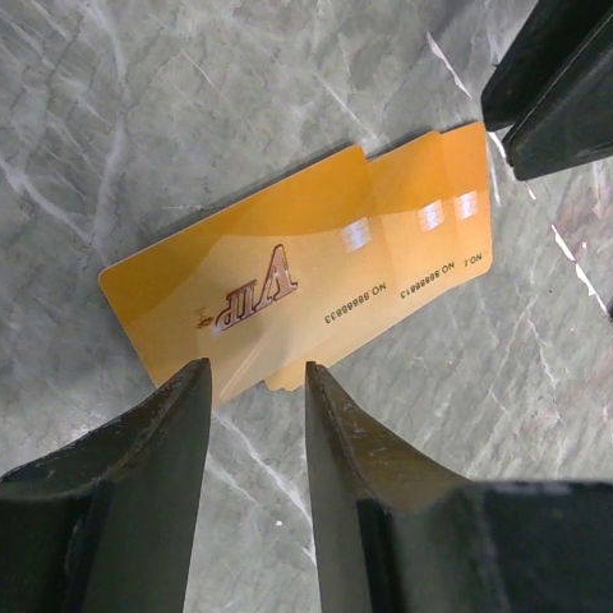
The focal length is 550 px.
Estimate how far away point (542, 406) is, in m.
0.257
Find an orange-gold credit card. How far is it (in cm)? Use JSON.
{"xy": [259, 281], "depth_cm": 16.4}
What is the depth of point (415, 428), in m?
0.220
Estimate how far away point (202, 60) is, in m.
0.140
